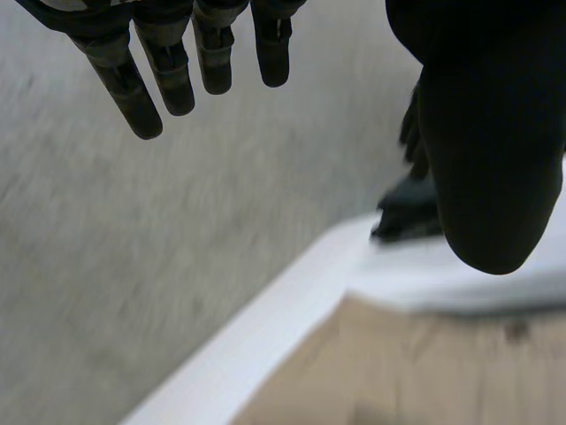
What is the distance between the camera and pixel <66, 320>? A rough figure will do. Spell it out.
Fifty-three centimetres.
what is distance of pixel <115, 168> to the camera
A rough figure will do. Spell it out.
Sixty-one centimetres.
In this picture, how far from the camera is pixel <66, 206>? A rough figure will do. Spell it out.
Fifty-five centimetres.
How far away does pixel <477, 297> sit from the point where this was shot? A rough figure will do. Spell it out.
Thirty-seven centimetres.
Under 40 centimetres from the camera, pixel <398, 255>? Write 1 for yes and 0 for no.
0
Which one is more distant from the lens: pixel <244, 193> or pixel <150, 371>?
Pixel <244, 193>.
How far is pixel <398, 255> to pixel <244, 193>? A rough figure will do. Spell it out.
Thirty-seven centimetres.
